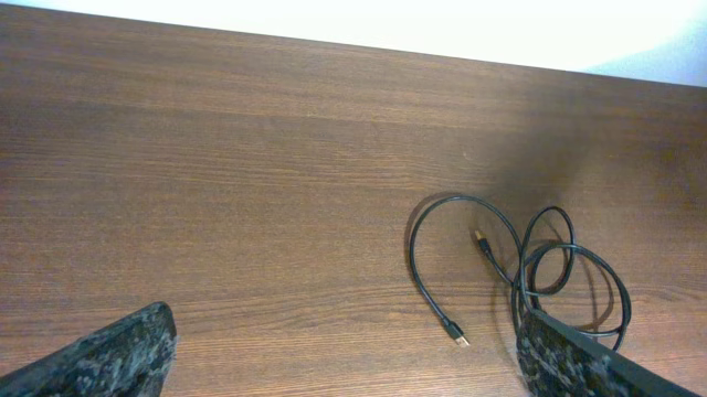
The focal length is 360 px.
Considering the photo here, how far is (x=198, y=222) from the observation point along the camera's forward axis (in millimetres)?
408

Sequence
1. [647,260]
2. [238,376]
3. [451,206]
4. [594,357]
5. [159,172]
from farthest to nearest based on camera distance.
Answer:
1. [647,260]
2. [451,206]
3. [159,172]
4. [238,376]
5. [594,357]

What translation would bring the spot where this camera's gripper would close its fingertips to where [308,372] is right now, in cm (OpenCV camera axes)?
(-4.7, 14.7, 27.8)

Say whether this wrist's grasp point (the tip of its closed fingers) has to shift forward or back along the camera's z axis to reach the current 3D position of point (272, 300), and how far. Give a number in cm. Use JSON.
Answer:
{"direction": "forward", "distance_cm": 29.7}

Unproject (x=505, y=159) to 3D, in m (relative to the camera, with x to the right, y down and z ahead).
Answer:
(0.232, -0.061, 0.549)

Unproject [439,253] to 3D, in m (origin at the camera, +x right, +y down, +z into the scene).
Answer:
(0.109, 0.069, 0.460)

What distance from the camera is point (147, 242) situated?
388 millimetres

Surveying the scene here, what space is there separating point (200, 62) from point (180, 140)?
12.9cm

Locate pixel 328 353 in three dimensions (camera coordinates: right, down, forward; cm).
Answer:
(-2.8, 16.6, 38.4)

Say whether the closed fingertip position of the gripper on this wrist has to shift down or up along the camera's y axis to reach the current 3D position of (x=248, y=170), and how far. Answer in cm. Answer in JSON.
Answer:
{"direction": "up", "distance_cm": 7.0}

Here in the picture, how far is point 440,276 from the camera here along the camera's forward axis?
1.470ft

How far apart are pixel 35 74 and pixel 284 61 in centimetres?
30.6

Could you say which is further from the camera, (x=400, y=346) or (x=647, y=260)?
(x=647, y=260)

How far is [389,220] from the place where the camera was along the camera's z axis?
1.521ft

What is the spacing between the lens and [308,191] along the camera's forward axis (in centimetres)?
45.5

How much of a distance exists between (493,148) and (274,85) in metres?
0.340

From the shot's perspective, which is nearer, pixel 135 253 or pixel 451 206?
pixel 135 253

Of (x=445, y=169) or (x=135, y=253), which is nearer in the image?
(x=135, y=253)

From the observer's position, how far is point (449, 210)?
489 mm

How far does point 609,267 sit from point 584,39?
0.383 meters

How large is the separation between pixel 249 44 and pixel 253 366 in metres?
0.435

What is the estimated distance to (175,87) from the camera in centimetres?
47.1

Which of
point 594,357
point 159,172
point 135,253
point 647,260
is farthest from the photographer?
point 647,260

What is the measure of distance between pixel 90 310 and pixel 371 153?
0.365 m

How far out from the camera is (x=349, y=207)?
1.504ft

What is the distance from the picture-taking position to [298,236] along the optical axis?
42.8 cm

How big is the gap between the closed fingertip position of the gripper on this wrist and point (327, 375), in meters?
0.320
